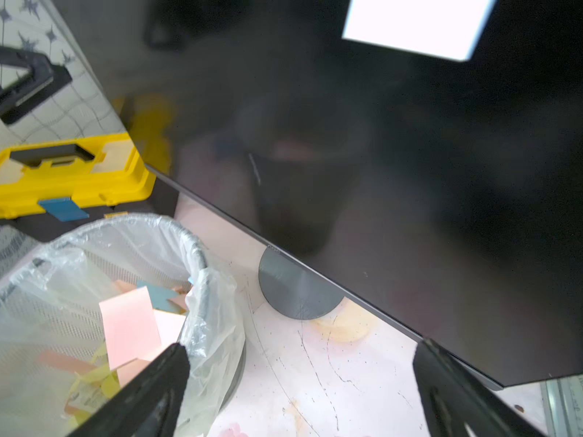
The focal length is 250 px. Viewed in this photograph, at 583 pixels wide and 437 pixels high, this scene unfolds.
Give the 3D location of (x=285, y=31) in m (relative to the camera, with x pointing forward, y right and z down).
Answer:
(0.148, -0.003, -0.107)

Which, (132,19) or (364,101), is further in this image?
(132,19)

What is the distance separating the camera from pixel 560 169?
0.12m

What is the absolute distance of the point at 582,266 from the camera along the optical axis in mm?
139

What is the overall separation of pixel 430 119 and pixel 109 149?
644 mm

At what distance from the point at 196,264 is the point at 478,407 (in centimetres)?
25.7

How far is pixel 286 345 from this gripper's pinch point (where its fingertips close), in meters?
0.41

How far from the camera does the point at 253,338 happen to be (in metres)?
0.48

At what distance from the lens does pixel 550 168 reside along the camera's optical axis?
118 mm

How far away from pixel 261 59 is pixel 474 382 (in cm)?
19.5

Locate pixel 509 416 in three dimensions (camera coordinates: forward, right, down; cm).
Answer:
(6.2, 5.6, 4.7)

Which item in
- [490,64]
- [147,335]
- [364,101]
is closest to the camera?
[490,64]

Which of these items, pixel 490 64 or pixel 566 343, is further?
pixel 566 343

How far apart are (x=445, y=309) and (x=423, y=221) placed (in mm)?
105

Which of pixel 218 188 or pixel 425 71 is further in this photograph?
pixel 218 188

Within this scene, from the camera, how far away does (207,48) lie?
19.4 centimetres

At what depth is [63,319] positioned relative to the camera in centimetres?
32.0

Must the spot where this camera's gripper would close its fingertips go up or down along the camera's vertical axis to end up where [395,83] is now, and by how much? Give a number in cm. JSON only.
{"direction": "up", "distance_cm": 11.8}

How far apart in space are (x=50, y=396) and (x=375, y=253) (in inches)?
15.27

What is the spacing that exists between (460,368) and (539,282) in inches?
5.54

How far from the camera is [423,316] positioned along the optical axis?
26.3cm

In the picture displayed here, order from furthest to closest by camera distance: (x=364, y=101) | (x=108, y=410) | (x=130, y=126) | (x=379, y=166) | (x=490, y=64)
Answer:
(x=130, y=126) > (x=379, y=166) > (x=364, y=101) > (x=490, y=64) > (x=108, y=410)

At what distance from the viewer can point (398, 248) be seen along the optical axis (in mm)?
216

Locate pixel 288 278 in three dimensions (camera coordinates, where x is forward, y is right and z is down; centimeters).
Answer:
(53.9, -0.5, 12.1)

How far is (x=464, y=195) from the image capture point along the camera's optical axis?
0.15 m

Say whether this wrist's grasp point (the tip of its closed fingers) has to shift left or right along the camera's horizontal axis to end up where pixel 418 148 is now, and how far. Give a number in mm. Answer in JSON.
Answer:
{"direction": "right", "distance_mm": 76}

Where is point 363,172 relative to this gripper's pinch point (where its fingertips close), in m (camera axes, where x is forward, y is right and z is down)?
(0.090, 0.052, -0.082)
